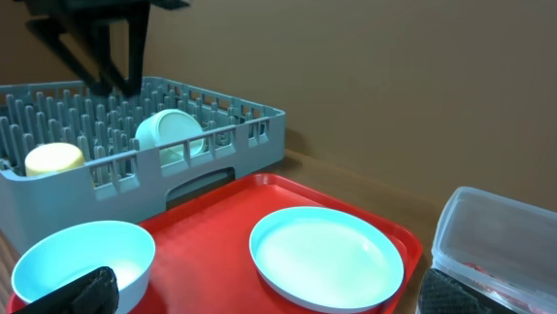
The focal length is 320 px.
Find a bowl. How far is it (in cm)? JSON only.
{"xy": [113, 244], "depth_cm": 34.4}
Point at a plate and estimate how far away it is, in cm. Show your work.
Pixel: (328, 261)
Edge pixels: (249, 241), (402, 279)
Span in the image = √((402 - 249)² + (279 - 241)²) = 158 px
Actual span ≈ 17.9 cm
Distance from the camera = focal length · actual span / span in the image = 320 · 17.9 / 158 = 36.3 cm
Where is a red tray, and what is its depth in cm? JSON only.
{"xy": [210, 302], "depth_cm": 31.8}
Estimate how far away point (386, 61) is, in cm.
56.6
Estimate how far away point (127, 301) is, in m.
0.279
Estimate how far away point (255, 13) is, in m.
0.702
